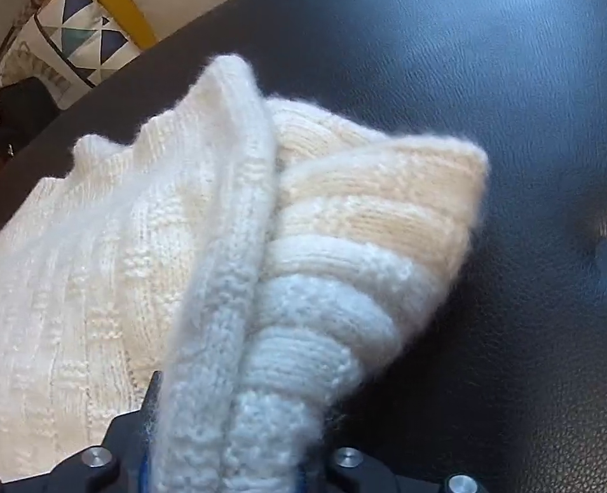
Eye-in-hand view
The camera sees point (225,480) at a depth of 6.8 cm.
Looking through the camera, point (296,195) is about 10.9 cm away.
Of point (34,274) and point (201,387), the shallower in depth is point (201,387).
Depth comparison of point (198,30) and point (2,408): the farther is point (198,30).
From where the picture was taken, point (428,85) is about 14.9 cm away.
